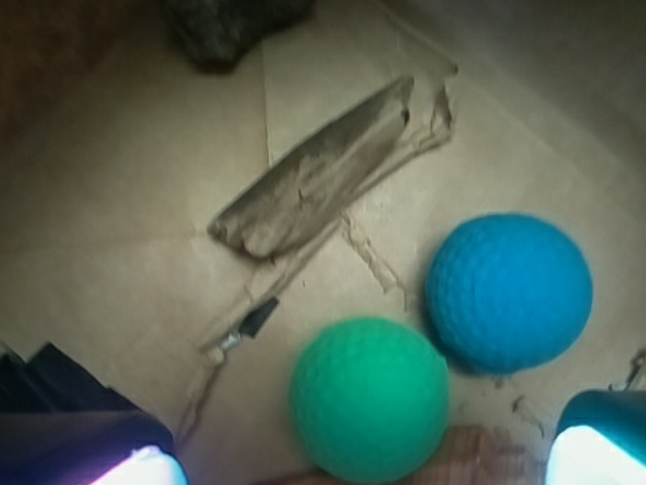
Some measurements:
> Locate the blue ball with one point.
(507, 292)
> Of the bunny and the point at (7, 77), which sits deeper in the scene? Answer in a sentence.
This photo doesn't show any bunny.
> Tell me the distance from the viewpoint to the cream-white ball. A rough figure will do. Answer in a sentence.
I don't see a cream-white ball.
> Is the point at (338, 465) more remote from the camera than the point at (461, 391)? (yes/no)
no
